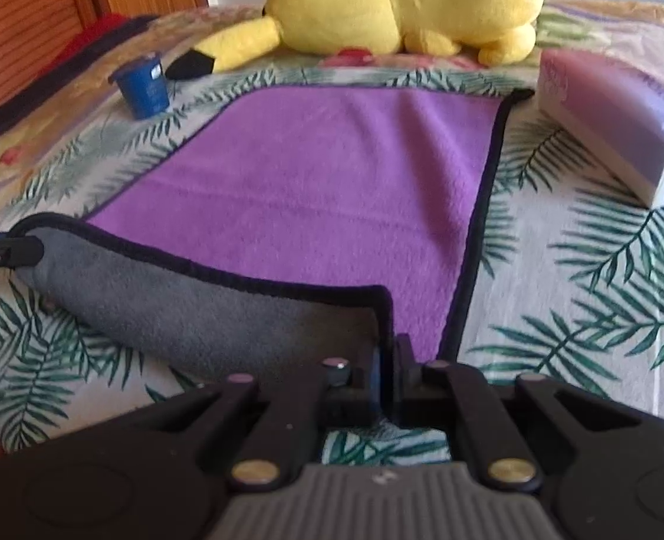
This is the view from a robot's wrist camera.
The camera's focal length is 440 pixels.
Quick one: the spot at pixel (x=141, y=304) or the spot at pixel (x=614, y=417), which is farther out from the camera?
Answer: The spot at pixel (x=141, y=304) is the farther one.
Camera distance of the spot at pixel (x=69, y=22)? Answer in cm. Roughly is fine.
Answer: Its depth is about 70 centimetres.
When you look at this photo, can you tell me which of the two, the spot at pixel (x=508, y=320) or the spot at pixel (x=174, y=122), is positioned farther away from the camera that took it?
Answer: The spot at pixel (x=174, y=122), by depth.
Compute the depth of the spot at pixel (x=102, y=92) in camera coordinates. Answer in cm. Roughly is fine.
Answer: The depth is 59 centimetres.
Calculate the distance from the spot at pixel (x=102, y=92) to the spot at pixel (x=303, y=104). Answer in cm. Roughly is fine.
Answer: approx 41 centimetres
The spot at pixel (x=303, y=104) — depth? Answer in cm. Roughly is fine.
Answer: Maybe 39 centimetres.
